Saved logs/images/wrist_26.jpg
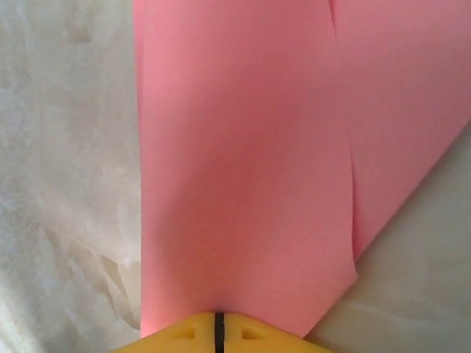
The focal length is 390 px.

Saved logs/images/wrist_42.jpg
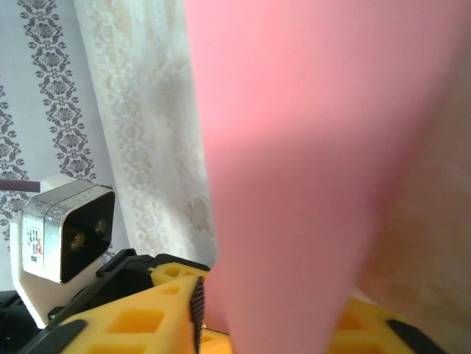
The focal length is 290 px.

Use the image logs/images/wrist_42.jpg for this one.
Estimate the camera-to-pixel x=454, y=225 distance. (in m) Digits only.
0.066

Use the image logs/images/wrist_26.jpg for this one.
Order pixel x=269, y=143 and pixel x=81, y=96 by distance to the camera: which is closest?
pixel x=269, y=143

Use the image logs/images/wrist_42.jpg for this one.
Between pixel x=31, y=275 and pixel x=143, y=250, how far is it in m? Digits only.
0.382

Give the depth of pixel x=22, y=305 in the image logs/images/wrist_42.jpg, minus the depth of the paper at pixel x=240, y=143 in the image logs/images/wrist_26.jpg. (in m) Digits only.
0.104

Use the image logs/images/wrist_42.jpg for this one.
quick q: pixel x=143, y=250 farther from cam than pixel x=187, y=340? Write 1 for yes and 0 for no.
1

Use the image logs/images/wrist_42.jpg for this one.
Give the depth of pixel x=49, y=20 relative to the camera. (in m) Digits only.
0.624

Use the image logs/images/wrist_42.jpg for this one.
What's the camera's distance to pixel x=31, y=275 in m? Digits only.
0.154

